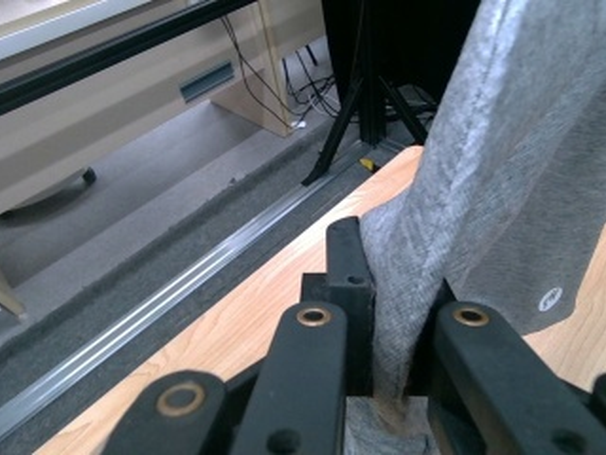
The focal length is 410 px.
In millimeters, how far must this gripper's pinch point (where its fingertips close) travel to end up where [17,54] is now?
1207

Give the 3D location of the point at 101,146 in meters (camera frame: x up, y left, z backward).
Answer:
(0.245, 0.612, -1.285)

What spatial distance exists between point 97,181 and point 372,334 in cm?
188.7

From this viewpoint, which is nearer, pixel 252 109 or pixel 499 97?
pixel 499 97

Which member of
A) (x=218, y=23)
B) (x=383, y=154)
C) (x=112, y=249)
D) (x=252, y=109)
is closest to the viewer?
(x=218, y=23)

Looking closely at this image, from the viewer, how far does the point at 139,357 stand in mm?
1178

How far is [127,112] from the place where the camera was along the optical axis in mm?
1292

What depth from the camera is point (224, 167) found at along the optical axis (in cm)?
168.6

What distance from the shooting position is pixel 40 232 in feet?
5.21

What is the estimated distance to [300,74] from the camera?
209.0 cm

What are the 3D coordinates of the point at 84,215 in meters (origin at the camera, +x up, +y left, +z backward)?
(0.047, 0.834, -1.616)

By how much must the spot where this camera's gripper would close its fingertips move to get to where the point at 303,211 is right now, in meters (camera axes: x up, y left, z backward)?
(0.064, 0.010, -1.348)

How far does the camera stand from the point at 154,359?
477 mm

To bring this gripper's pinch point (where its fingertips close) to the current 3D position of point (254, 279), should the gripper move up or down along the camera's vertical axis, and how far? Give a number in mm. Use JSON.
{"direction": "down", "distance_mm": 59}

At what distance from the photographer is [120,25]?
1.13 metres

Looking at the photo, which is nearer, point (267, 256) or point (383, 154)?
point (267, 256)

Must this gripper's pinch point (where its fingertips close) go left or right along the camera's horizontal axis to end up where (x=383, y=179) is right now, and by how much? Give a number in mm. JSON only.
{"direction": "right", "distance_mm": 107}

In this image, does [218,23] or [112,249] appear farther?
[112,249]

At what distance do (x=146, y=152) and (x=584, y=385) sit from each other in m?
1.81

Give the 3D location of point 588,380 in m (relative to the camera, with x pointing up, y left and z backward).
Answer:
(-0.146, -0.273, -0.375)

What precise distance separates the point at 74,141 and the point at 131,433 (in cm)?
136.6

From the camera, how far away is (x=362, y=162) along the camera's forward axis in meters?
1.59

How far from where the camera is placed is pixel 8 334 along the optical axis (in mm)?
1295

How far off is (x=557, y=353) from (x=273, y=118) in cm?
152.2

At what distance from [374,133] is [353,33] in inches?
15.21

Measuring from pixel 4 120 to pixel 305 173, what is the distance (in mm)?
931

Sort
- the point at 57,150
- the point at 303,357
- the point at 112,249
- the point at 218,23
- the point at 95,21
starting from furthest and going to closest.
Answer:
the point at 112,249 > the point at 218,23 > the point at 57,150 > the point at 95,21 > the point at 303,357
